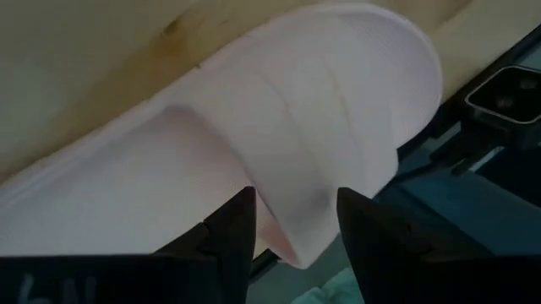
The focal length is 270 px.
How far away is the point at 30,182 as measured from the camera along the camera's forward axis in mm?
130

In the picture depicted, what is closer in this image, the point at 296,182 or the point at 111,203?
the point at 296,182

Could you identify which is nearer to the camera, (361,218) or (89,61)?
(361,218)

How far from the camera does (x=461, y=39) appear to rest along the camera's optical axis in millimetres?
205

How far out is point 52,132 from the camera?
12.8 centimetres

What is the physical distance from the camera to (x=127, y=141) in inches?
5.66

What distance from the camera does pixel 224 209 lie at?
0.083 m

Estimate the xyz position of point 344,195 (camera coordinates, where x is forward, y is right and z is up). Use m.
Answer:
(0.098, 0.026, -0.015)

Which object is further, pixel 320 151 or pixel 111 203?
pixel 111 203

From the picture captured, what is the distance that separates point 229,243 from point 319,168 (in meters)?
0.071

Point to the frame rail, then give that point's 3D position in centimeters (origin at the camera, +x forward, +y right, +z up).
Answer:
(454, 111), at (19.5, 13.0, 3.1)

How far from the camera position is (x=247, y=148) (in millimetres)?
112

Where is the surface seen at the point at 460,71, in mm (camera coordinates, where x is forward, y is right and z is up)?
(219, 152, 67)

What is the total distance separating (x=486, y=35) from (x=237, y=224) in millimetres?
254

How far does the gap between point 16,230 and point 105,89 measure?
0.088 meters

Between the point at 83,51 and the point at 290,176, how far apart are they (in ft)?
0.350

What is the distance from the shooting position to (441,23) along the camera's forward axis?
0.191 meters

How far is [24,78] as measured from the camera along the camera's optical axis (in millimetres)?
116
